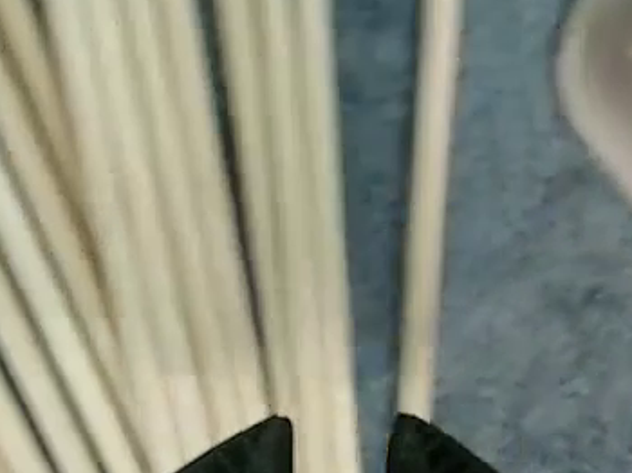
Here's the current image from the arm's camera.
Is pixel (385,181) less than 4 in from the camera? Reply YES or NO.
NO
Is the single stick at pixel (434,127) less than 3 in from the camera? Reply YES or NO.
NO
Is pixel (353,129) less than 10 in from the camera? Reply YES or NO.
YES
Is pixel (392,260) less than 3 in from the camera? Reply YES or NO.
NO
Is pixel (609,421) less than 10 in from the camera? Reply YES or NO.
YES
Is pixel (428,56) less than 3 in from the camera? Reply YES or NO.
NO
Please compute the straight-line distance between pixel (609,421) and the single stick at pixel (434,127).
2.4 in
